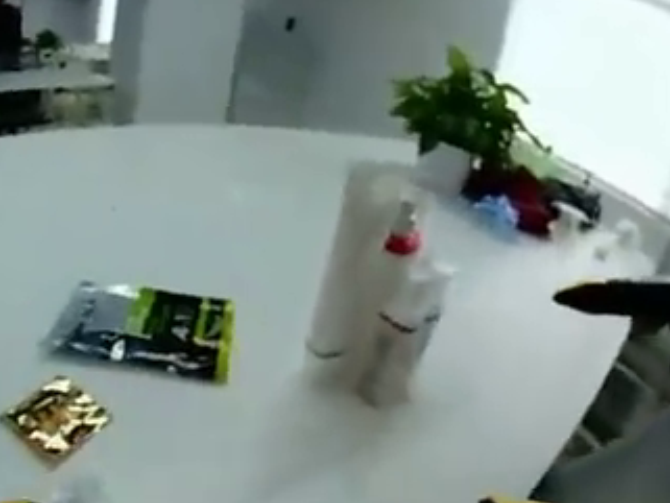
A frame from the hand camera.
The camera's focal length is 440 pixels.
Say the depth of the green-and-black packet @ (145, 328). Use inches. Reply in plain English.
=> The z-distance from the camera to the green-and-black packet @ (145, 328) is 14.1 in.
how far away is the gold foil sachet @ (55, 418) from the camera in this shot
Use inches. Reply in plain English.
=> The gold foil sachet @ (55, 418) has a depth from the camera of 9.6 in.
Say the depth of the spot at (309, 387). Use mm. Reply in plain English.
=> In this image, the depth of the spot at (309, 387) is roughly 353 mm.
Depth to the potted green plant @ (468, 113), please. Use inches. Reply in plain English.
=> The potted green plant @ (468, 113) appears at a camera distance of 42.0 in.
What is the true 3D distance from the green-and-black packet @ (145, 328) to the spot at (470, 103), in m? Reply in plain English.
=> From the green-and-black packet @ (145, 328) to the spot at (470, 103) it is 0.984 m.
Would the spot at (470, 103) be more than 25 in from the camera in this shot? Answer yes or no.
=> yes
